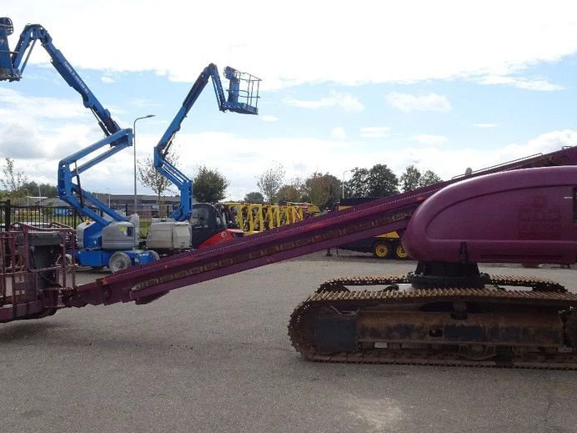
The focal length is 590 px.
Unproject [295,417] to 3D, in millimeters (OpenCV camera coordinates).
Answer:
(63, 1753, 5066)

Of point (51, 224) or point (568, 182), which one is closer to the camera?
point (568, 182)

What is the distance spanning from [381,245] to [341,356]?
1784 cm

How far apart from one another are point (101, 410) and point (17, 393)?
1150 mm

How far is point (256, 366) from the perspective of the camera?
22.1ft

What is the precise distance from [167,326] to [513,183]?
18.3ft

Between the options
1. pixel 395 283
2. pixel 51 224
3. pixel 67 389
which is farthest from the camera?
pixel 51 224

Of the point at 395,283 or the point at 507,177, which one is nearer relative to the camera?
the point at 507,177

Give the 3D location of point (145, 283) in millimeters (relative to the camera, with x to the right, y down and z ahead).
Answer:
(-1940, 912, 8039)

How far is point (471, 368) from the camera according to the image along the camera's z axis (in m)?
6.49

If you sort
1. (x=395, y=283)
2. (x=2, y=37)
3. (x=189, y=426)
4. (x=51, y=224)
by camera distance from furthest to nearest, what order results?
(x=2, y=37)
(x=51, y=224)
(x=395, y=283)
(x=189, y=426)

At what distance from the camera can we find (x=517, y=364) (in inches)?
252

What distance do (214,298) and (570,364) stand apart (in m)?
7.53

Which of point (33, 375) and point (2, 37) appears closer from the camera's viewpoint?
point (33, 375)

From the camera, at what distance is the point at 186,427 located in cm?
486

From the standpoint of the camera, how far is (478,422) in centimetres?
488

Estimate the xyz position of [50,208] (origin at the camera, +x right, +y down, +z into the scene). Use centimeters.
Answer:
(-748, -22, 1879)

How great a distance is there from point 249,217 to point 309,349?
829 inches

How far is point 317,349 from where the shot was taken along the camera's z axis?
688 centimetres

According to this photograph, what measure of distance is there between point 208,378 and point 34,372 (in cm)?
200

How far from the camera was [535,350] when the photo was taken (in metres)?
6.55

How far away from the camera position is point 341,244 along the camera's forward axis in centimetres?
761

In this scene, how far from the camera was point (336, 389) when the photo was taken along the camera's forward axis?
5863 millimetres
